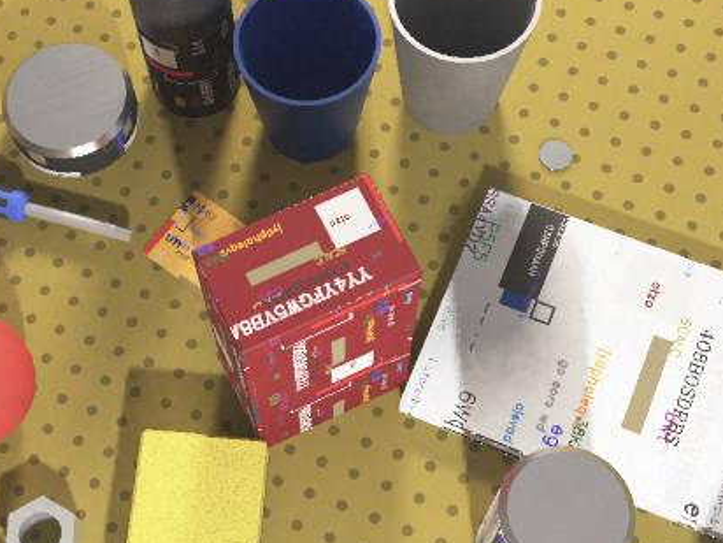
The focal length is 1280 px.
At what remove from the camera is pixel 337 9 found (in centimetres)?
78.3

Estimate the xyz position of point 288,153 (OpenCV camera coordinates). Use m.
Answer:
(-0.047, -0.075, 0.823)

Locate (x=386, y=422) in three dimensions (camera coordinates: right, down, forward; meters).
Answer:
(0.015, 0.090, 0.765)

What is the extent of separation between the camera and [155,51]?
77.5cm

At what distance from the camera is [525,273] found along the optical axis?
0.788 m

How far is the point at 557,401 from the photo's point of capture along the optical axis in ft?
2.487

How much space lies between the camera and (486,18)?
816mm

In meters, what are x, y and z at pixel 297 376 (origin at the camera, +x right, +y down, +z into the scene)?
(-0.033, 0.054, 0.662)

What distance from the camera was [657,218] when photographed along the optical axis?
2.685 feet

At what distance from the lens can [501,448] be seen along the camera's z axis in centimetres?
76.0

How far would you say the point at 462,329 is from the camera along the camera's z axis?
0.774 m

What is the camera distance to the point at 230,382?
765 mm
